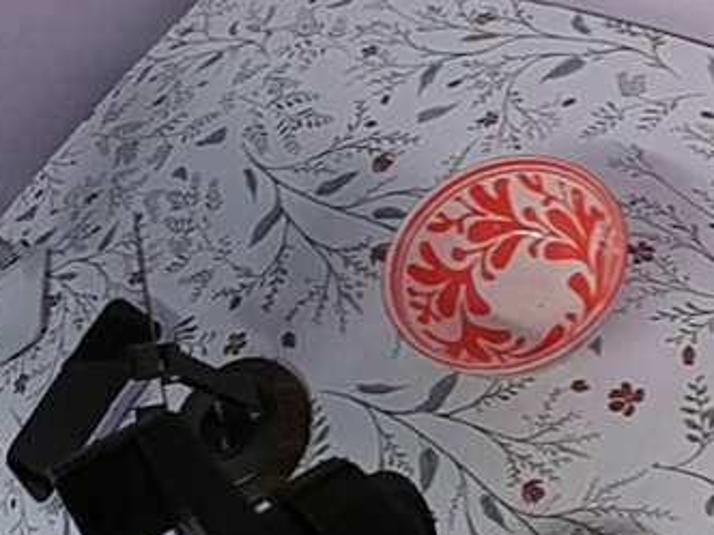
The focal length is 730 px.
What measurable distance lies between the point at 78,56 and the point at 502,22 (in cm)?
49.0

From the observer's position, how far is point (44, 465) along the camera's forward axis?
0.445 meters

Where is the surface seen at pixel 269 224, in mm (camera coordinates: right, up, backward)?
(-59, 29, -494)

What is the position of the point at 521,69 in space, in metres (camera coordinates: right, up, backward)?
(0.109, 0.133, -0.471)

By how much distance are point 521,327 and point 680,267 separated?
0.088m

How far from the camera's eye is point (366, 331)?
406 millimetres

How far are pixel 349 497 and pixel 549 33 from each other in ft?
1.451

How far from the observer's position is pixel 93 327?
1.625 feet

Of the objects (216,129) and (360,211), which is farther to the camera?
(216,129)

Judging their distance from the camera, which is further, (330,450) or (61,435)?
(61,435)

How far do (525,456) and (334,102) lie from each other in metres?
0.315

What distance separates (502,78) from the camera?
0.474 metres

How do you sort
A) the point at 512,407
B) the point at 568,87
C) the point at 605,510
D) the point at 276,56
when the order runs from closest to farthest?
the point at 605,510 < the point at 512,407 < the point at 568,87 < the point at 276,56

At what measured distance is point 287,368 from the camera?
411 mm

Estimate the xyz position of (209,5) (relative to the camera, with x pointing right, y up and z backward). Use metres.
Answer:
(-0.153, 0.280, -0.736)

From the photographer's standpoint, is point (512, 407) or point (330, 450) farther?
point (330, 450)

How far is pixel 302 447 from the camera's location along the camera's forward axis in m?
0.379

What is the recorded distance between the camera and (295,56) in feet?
1.969

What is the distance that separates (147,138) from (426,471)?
1.392 ft

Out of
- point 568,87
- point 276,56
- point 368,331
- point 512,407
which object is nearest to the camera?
point 512,407

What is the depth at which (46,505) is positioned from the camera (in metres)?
0.442

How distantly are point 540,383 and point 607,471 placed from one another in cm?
5.7

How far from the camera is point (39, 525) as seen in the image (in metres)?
0.435
